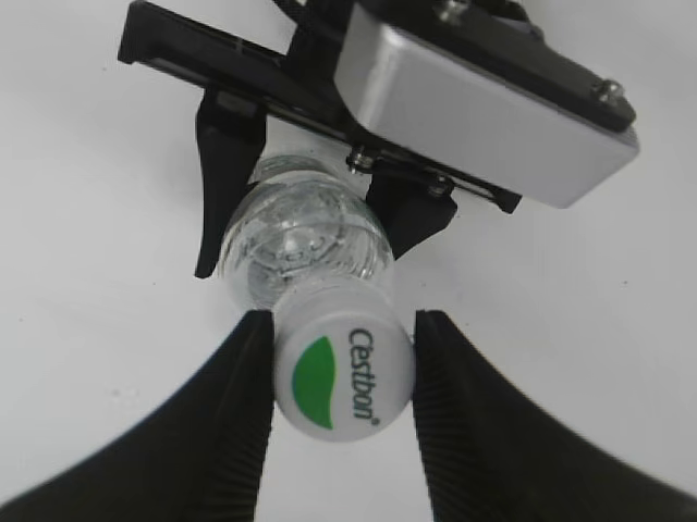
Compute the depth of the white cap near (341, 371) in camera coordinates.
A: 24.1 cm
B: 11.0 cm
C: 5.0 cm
B: 11.0 cm
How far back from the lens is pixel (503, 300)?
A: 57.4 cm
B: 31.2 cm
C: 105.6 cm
B: 31.2 cm
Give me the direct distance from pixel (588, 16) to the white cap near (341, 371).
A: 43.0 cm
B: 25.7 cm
B: 25.7 cm
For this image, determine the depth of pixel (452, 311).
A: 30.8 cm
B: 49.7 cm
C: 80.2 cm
A: 30.8 cm
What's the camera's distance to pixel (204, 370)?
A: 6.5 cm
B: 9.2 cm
B: 9.2 cm
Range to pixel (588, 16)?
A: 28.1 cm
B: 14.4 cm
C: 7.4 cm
A: 28.1 cm
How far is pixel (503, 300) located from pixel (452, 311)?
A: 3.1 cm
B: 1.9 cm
A: 3.1 cm
